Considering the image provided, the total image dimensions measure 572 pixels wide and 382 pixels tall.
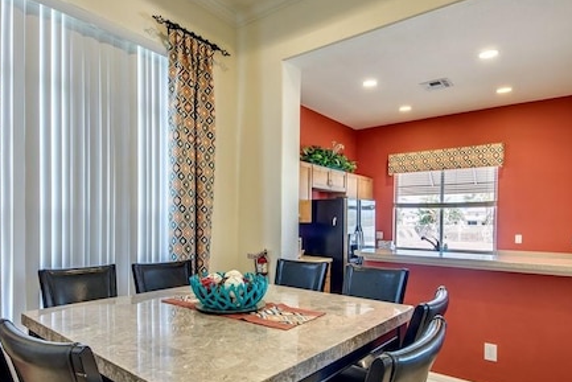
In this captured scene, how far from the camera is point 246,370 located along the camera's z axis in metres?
0.90

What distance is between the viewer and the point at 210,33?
3538mm

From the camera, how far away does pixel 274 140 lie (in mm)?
3412

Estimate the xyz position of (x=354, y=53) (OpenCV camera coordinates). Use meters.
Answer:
(0.61, -1.21, 3.49)

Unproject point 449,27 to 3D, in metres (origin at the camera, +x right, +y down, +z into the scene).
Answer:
(1.26, -1.24, 3.04)

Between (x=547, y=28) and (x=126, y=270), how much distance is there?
3.81 metres

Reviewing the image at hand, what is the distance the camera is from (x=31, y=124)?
2.37 m

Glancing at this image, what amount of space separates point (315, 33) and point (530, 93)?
10.3ft

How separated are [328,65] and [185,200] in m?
1.95

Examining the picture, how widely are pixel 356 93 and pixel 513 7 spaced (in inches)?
80.3

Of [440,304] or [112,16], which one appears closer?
[440,304]

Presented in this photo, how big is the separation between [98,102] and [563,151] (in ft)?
17.4

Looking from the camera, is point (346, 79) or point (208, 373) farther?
point (346, 79)

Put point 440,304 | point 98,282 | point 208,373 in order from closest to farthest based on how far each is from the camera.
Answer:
point 208,373
point 440,304
point 98,282

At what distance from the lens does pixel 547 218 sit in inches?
192

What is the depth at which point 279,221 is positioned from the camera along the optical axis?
333 cm

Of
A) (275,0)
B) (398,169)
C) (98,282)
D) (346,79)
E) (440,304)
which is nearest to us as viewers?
(440,304)

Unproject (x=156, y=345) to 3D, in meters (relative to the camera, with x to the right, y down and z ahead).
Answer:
(-0.40, 0.48, 1.09)

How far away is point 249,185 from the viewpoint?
11.8 feet

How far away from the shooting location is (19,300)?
2.22 metres

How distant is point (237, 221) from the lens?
3665 millimetres

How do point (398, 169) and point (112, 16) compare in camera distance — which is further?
point (398, 169)

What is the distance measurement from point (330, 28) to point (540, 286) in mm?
2457
